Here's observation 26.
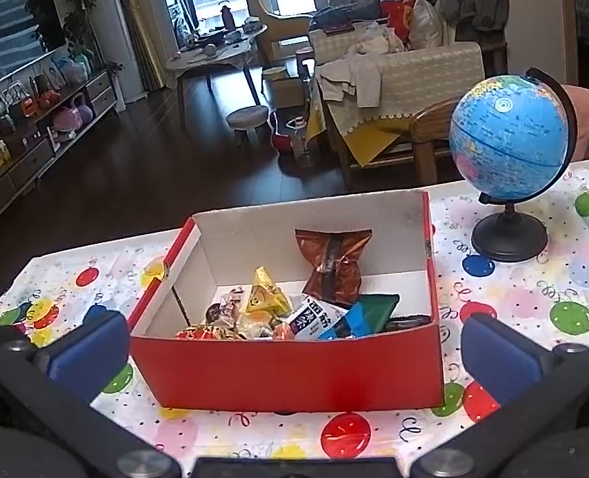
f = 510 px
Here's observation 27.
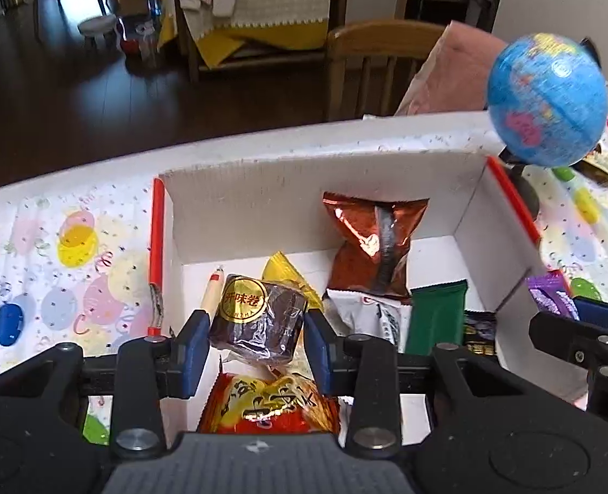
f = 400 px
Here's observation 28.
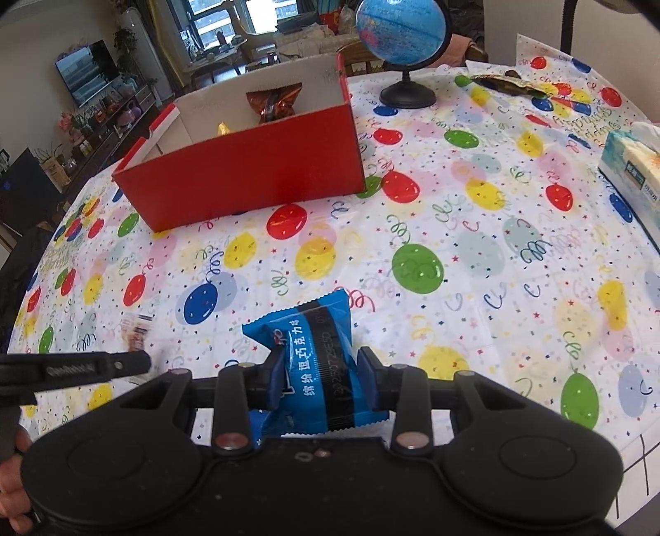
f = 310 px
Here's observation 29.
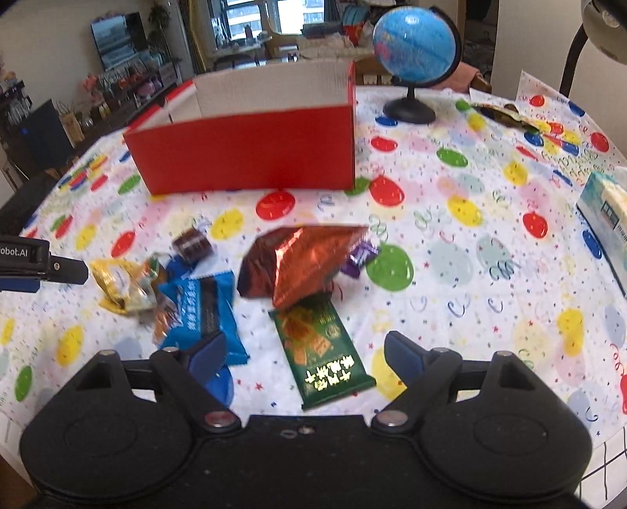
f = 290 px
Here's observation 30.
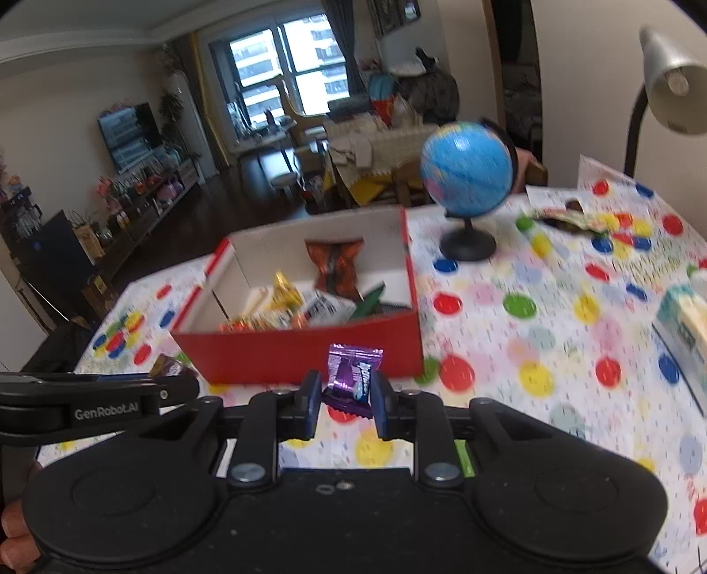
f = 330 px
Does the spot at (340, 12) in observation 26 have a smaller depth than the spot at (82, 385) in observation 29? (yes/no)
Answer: No.
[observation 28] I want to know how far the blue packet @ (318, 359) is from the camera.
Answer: 0.14 metres.
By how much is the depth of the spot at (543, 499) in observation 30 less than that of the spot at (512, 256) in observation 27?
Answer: 0.26 metres.
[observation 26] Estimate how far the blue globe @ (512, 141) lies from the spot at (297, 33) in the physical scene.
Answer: 4.47 metres.
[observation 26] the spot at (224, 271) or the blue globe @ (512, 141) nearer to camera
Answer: The blue globe @ (512, 141).
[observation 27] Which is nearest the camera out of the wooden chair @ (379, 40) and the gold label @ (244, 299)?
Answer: The gold label.
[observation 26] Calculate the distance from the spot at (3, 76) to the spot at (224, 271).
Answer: 3.57 metres.
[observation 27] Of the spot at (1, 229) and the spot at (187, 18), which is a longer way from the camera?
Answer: The spot at (187, 18).
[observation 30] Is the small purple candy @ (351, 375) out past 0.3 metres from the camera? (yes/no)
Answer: No.
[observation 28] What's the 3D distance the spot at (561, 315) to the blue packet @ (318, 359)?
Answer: 0.21 metres.
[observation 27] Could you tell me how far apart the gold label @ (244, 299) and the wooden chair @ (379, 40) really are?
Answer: 0.73 metres.
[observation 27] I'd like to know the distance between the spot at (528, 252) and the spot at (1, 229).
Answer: 0.52 metres.
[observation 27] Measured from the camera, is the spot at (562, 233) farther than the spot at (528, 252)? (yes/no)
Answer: Yes.
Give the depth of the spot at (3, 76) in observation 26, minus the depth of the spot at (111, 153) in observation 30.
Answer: 0.63 metres.
